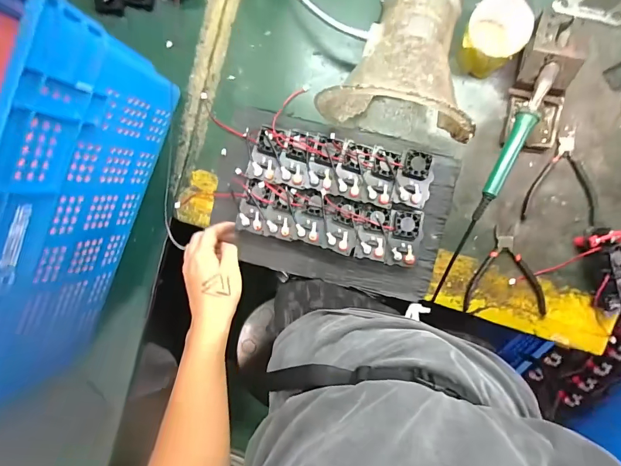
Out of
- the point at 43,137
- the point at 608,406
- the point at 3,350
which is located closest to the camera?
the point at 43,137

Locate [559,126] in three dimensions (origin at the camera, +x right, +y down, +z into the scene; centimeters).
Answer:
(38.7, -16.5, 56.6)

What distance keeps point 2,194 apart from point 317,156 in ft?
1.310

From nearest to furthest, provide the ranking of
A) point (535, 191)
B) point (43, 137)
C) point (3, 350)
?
point (43, 137), point (3, 350), point (535, 191)

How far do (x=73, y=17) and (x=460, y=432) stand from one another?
0.521 meters

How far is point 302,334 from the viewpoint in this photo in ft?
1.625

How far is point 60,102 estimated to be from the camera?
39.5 cm

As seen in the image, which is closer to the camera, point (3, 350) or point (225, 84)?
point (3, 350)

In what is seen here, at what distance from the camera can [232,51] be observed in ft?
1.986

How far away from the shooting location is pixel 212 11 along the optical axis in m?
0.597

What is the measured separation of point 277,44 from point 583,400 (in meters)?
0.996

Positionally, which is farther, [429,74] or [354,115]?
[354,115]

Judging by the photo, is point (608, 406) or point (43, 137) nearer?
point (43, 137)

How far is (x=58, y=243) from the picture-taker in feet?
1.608

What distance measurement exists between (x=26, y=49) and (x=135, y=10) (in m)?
0.372

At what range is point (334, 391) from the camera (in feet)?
1.210

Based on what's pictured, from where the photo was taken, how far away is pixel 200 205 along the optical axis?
63.9cm

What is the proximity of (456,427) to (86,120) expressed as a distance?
0.504 m

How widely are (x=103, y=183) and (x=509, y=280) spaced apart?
63.8 cm

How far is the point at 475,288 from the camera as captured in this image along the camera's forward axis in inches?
23.71

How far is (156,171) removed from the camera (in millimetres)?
637

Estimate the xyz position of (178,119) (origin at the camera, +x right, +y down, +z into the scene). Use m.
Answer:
(-0.227, -0.195, 0.628)

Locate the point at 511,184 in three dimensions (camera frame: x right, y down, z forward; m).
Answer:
(0.321, -0.078, 0.581)
